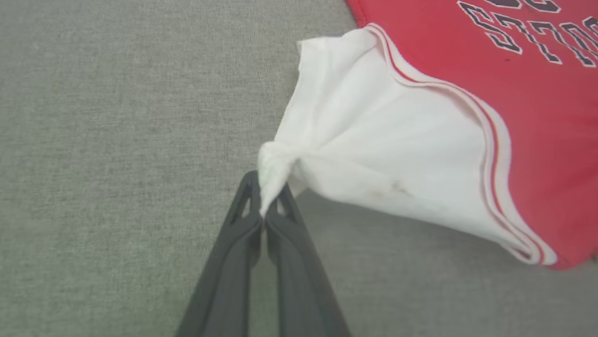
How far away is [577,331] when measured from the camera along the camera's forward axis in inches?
5.87

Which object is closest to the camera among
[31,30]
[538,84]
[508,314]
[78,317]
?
[78,317]

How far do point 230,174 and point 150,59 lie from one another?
9.7 cm

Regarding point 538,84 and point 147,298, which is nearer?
point 147,298

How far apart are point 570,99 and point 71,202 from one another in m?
0.321

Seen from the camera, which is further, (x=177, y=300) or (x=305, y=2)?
(x=305, y=2)

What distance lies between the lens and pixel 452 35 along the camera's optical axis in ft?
0.739

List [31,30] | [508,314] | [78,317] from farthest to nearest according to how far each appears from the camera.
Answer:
[31,30] → [508,314] → [78,317]

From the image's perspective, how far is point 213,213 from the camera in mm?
137

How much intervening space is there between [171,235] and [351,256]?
0.284 feet

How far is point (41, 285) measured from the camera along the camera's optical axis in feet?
0.372

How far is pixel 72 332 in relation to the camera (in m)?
0.110

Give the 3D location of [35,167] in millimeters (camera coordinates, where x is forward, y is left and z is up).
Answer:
(132, 135, 0)

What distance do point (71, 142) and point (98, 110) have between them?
0.023 metres

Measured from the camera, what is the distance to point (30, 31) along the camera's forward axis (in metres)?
0.174

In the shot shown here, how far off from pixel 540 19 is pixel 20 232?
0.408 meters

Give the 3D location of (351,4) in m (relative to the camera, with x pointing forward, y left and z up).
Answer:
(0.224, -0.041, 0.129)

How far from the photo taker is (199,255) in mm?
129

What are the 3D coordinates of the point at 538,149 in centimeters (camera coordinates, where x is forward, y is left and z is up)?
(17.9, -14.3, 1.1)

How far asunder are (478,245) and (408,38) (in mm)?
146

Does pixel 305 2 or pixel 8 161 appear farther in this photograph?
pixel 305 2

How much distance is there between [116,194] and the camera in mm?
133

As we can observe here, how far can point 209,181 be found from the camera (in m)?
0.143
